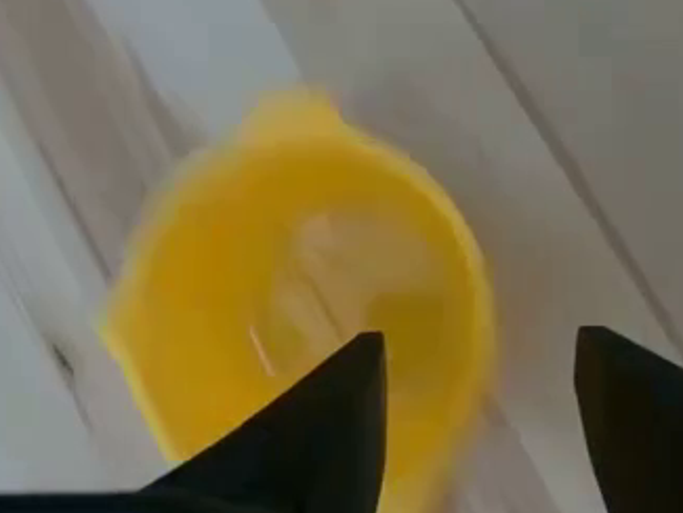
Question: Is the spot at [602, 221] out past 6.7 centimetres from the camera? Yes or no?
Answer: Yes

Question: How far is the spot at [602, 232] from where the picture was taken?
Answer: 16.0 centimetres

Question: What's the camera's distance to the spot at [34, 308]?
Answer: 20.9 centimetres

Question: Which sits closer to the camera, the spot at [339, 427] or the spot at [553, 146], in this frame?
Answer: The spot at [339, 427]

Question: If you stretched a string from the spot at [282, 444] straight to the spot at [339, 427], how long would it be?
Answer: 0.7 centimetres

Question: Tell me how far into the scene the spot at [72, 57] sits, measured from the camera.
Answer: 20.8 centimetres

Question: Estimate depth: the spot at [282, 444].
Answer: 6.9 centimetres

